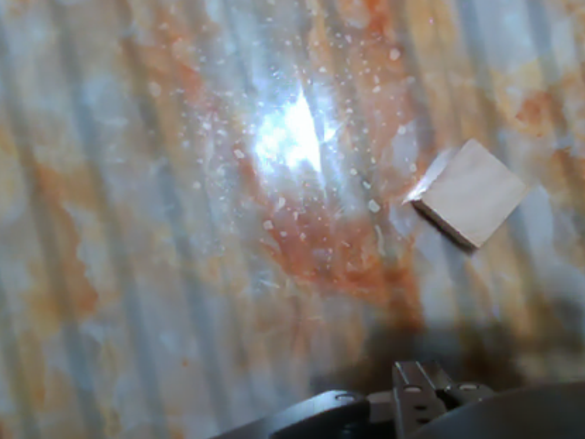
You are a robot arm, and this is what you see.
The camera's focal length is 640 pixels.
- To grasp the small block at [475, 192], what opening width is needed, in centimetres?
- 4.9 centimetres
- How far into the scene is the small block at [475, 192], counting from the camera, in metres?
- 0.390 metres
